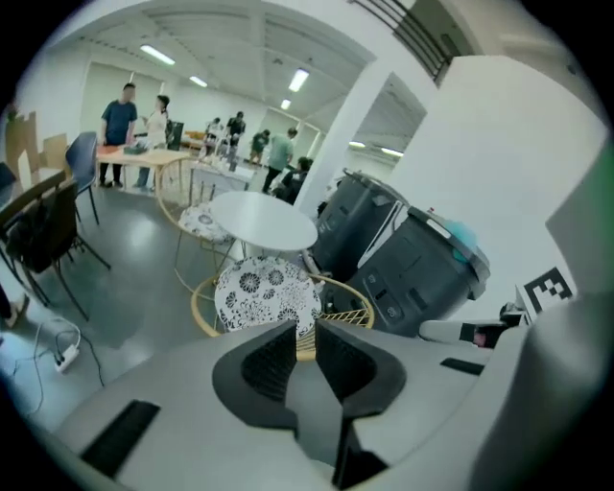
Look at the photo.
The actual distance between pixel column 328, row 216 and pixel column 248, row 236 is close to one thousand one hundred seventeen millimetres.
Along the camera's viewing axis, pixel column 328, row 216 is one thousand four hundred ninety-eight millimetres out.
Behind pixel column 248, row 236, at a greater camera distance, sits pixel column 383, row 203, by five hundred eighty-one millimetres.
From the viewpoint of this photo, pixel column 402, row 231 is seven hundred thirty-eight millimetres away.
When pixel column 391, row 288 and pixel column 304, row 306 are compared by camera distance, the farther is pixel column 391, row 288.
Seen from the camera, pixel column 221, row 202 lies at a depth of six hundred three millimetres.
